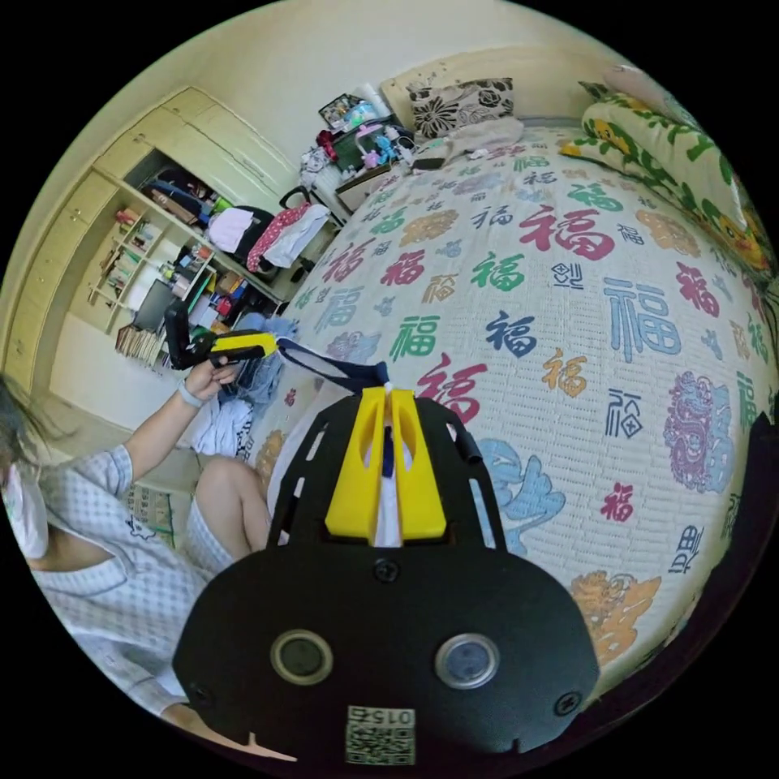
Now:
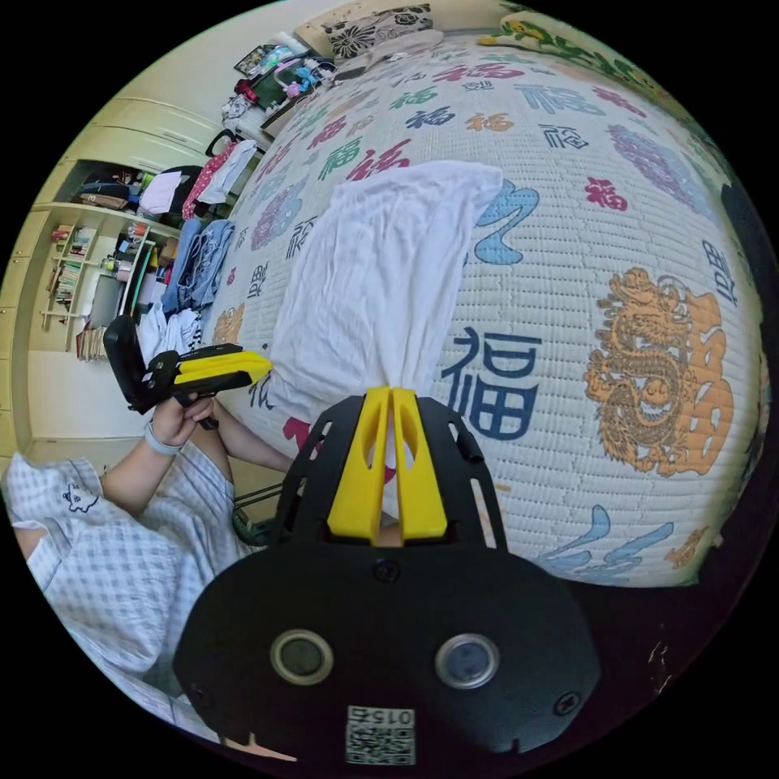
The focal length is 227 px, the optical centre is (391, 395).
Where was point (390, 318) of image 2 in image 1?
hidden
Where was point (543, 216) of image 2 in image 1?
[558, 524]
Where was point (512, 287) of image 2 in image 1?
hidden
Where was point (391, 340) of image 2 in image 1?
hidden
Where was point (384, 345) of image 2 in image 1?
hidden
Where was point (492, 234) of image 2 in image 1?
[516, 531]
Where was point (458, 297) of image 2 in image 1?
hidden
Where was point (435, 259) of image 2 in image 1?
hidden
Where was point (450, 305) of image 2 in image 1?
hidden
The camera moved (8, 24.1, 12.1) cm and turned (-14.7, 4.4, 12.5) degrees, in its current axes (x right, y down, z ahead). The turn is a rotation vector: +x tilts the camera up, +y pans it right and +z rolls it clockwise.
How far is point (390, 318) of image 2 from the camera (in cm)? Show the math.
In image 1: hidden, so can't triangulate
Estimated depth: about 23.4 cm
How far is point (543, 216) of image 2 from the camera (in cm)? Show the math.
In image 1: (558, 524)
Lens distortion: too large to triangulate
Estimated depth: about 15.6 cm
